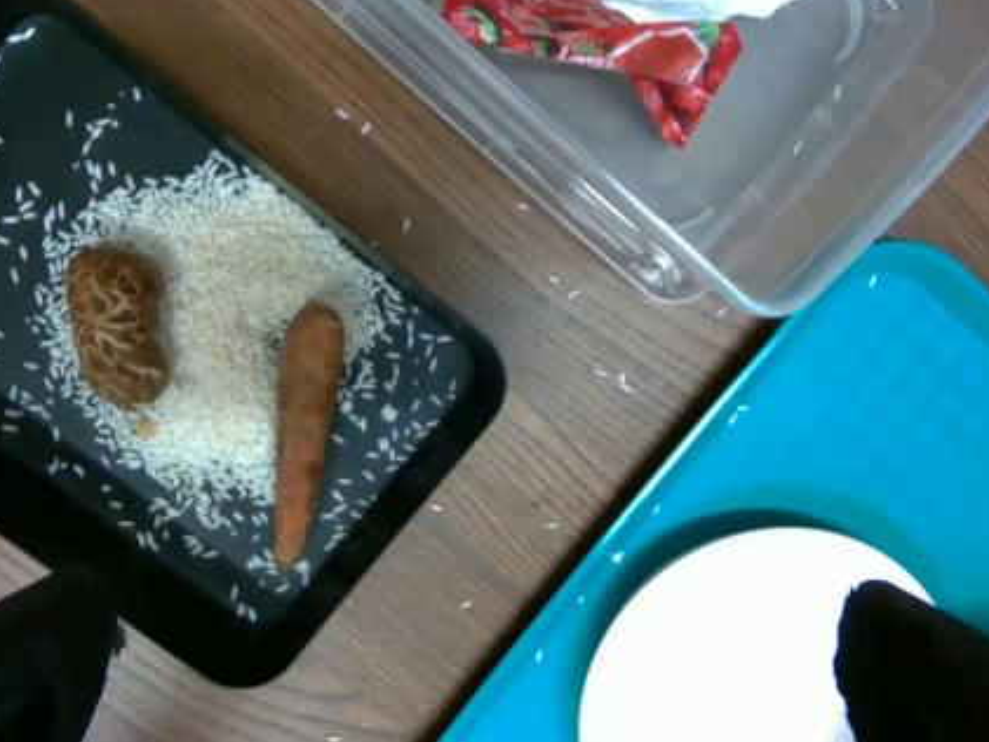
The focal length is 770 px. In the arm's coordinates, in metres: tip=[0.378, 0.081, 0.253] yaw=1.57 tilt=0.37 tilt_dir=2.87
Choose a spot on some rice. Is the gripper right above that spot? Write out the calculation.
Rice: at (252, 259)
Spot straight below the gripper: (416, 359)
Gap right in the image: about -0.072 m
Gap up in the image: about 0.044 m
Image right, in the arm's axes = (cos(yaw), sin(yaw)) = (cos(1.57), sin(1.57)) = (0.001, 1.000)
Image up, in the arm's axes = (-sin(yaw), cos(yaw)) = (-1.000, 0.001)
Move = gap right * image right + gap up * image up = -0.072 * (0.001, 1.000) + 0.044 * (-1.000, 0.001) = (-0.044, -0.072) m
New position = tip + move = (0.378, 0.081) + (-0.044, -0.072) = (0.334, 0.009) m
Length of the move = sqrt((-0.044)^2 + (-0.072)^2) = 0.084 m
Lined up (within 0.02 m)? 0.084 >= 0.02, so no
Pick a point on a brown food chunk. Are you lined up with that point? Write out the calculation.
Brown food chunk: at (116, 282)
Spot straight below the gripper: (416, 359)
Gap right in the image: about -0.123 m
Gap up in the image: about 0.034 m
Image right, in the arm's axes = (cos(yaw), sin(yaw)) = (cos(1.57), sin(1.57)) = (0.001, 1.000)
Image up, in the arm's axes = (-sin(yaw), cos(yaw)) = (-1.000, 0.001)
Move = gap right * image right + gap up * image up = -0.123 * (0.001, 1.000) + 0.034 * (-1.000, 0.001) = (-0.034, -0.123) m
New position = tip + move = (0.378, 0.081) + (-0.034, -0.123) = (0.344, -0.042) m
Length of the move = sqrt((-0.034)^2 + (-0.123)^2) = 0.128 m
Lined up (within 0.02 m)? 0.128 >= 0.02, so no
